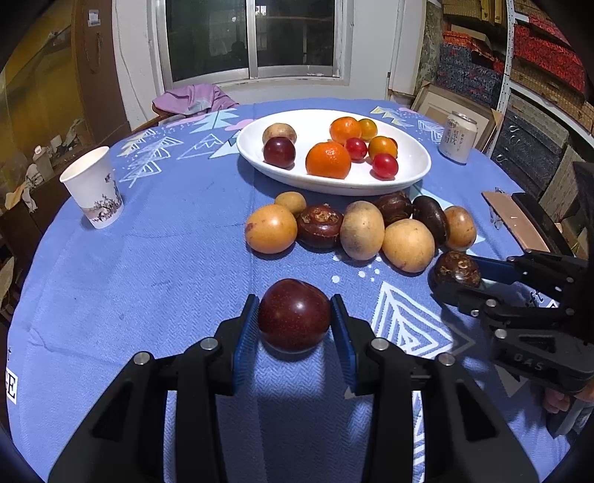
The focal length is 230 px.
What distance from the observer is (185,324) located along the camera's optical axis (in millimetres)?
139

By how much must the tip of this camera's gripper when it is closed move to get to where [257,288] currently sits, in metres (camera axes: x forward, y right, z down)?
(0.031, -0.025, -0.004)

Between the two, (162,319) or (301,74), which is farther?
(301,74)

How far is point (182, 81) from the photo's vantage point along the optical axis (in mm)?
1019

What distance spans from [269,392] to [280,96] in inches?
56.17

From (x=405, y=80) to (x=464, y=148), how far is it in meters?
1.33

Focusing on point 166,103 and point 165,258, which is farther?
point 166,103

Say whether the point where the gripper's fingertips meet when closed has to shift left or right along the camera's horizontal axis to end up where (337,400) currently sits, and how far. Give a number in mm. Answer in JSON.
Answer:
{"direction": "right", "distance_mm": 26}

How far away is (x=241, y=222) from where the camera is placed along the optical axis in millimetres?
207

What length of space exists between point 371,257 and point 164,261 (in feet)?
0.57

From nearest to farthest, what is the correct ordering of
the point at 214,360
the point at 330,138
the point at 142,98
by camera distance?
the point at 214,360
the point at 330,138
the point at 142,98

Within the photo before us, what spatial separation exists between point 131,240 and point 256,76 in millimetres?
1372

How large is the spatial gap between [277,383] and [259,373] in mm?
13

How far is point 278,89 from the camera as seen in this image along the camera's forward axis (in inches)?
44.19

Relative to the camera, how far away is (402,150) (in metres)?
0.29

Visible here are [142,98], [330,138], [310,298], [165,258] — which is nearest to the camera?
[310,298]

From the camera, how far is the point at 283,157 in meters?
0.23

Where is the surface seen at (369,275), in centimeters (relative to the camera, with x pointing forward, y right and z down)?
(16.8, 5.9, 2.3)

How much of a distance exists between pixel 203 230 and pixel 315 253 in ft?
0.35

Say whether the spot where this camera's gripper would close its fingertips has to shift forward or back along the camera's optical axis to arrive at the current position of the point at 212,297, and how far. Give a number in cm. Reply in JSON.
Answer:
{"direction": "forward", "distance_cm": 2.5}

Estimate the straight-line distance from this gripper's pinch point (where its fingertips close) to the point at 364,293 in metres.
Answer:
0.06

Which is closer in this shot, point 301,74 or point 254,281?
point 254,281

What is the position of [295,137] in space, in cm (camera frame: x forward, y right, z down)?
(27.0, 0.3, -13.7)

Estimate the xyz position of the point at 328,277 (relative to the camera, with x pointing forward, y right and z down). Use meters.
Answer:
(0.168, 0.026, 0.024)

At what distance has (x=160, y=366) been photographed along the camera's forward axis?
68mm

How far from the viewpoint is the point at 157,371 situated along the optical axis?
0.06 metres

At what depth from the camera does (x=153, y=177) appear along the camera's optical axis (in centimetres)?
28.0
